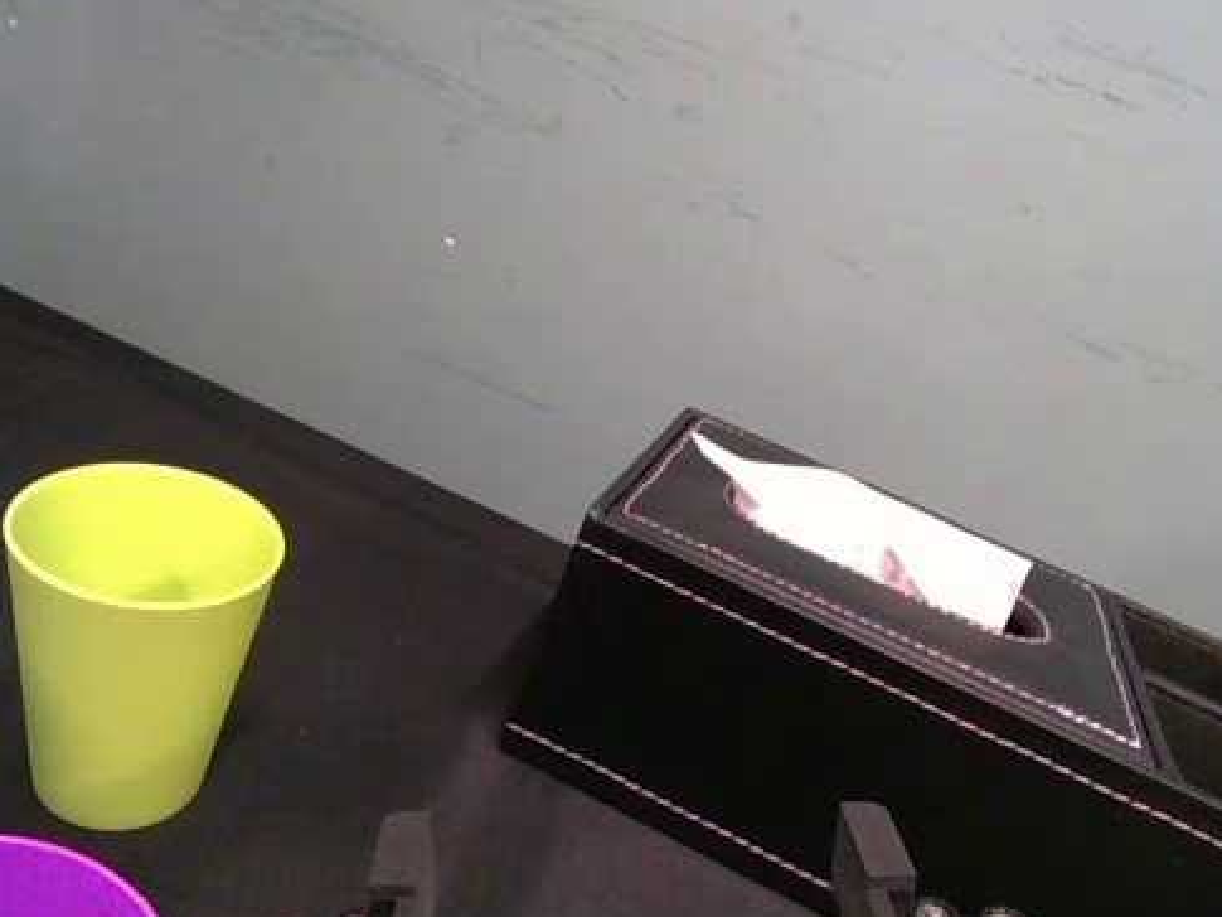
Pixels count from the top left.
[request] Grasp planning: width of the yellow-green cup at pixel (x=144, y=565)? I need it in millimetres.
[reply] 55 millimetres
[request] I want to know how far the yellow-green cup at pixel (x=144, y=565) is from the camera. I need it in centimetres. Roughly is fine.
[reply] 27 centimetres
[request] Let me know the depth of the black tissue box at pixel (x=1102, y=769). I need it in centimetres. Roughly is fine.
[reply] 26 centimetres
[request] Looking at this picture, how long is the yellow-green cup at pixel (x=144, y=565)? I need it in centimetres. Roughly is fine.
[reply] 9 centimetres
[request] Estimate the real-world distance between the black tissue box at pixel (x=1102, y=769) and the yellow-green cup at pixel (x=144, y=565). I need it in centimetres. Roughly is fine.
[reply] 27 centimetres
